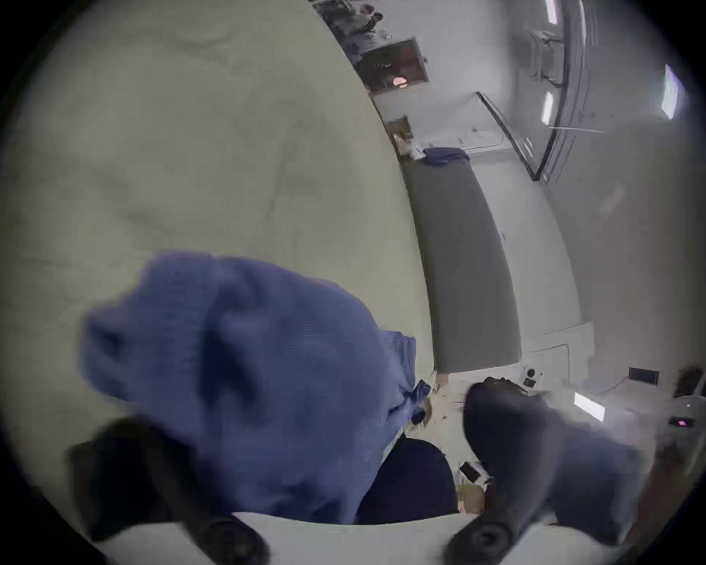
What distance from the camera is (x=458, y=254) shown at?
1119 millimetres

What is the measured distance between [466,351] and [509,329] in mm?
266

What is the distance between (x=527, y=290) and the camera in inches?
197.89

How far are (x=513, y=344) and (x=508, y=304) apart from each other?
213 mm

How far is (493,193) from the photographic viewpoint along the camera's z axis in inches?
235.70

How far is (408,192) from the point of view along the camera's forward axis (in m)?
1.35

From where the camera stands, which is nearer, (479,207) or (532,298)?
(479,207)

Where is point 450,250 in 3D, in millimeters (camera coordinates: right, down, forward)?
(571, -188, 1145)

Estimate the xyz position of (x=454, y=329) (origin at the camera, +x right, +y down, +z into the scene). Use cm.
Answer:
(55.2, 25.8, 104.9)

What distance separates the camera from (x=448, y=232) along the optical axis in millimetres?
1170

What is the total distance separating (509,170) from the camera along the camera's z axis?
5804 millimetres

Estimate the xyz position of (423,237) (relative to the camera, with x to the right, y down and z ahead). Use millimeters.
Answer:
(434, -274, 1232)

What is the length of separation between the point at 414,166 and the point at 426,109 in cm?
689.1

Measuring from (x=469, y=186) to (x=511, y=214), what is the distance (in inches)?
259.98

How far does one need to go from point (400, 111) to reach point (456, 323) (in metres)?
7.74

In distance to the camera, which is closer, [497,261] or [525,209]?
[497,261]

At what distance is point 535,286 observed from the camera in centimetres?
491.7

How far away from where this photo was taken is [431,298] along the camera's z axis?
1.14 meters

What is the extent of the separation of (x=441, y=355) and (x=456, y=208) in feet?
2.90

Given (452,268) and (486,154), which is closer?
(452,268)

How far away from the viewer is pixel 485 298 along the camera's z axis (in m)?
1.00
